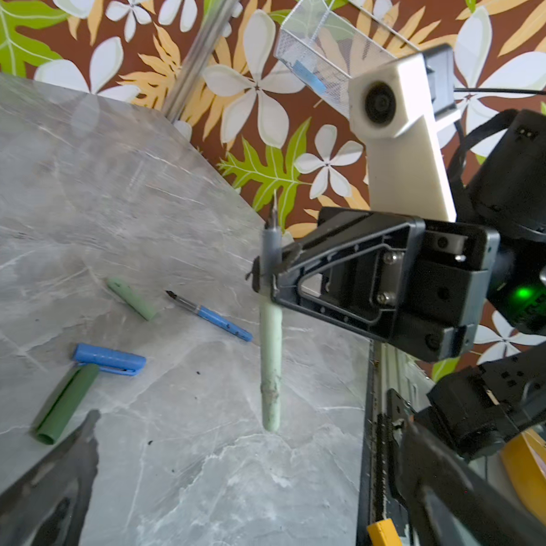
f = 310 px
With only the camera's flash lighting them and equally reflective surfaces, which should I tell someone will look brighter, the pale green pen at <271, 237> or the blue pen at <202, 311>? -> the pale green pen
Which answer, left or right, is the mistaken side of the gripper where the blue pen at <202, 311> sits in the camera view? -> right
